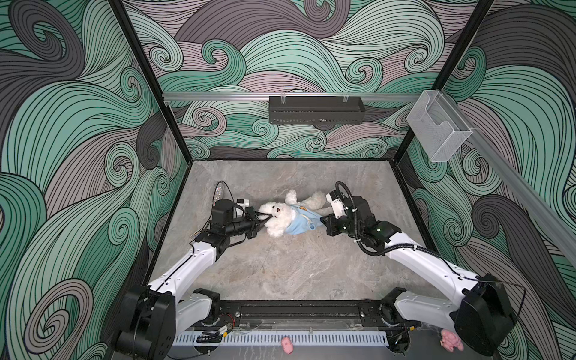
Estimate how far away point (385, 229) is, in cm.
58.6
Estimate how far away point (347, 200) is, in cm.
65.5
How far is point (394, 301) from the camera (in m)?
0.640
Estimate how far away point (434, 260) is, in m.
0.481
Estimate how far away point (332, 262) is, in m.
0.874
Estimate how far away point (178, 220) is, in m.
0.989
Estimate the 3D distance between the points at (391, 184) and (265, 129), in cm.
71.1
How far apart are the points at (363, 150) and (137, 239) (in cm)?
115.9
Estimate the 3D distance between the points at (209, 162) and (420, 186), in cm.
111.4
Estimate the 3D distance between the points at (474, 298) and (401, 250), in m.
0.149
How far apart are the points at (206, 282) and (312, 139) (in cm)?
82.7
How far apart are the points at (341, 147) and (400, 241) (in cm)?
74.9
